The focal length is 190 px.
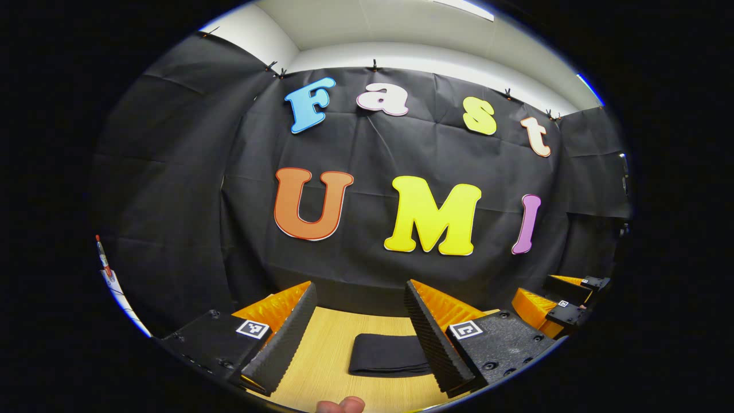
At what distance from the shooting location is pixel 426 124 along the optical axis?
2.054 ft

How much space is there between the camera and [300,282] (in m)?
0.633

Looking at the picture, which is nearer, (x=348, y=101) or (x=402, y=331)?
(x=402, y=331)

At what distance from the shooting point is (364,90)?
67.4 cm

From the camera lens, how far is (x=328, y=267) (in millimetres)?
626

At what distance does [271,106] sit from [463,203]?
952 millimetres

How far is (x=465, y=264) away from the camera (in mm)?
577

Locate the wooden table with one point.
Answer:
(321,367)

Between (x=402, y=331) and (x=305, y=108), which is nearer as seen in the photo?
(x=402, y=331)

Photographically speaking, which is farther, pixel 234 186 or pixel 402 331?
pixel 234 186

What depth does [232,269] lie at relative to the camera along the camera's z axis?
62.4 centimetres

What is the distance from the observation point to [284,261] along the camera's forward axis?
63.4 centimetres

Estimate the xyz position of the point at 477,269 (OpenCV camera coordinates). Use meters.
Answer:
(0.424, 0.253, 0.565)

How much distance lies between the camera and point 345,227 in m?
0.636

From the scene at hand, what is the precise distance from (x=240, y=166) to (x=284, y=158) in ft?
0.666

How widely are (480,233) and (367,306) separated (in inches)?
20.91

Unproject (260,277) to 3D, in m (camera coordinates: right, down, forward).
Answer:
(-0.459, 0.330, 0.659)

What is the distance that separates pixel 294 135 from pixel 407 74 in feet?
2.143
